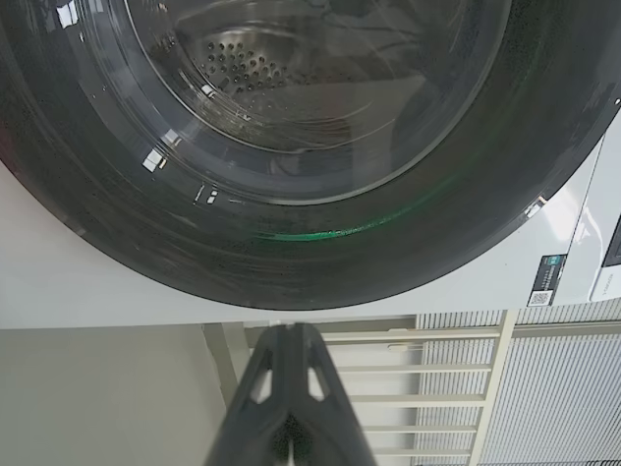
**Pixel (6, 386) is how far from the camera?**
26.0 inches.

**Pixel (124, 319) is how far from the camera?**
18.5 inches.

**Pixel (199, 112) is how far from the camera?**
16.7 inches.

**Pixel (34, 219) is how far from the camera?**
16.8 inches.

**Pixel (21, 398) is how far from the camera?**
27.4 inches.

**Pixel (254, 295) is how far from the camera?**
17.4 inches.

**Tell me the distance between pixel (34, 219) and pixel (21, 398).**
16.9 inches.

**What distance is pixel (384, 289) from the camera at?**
17.0 inches.

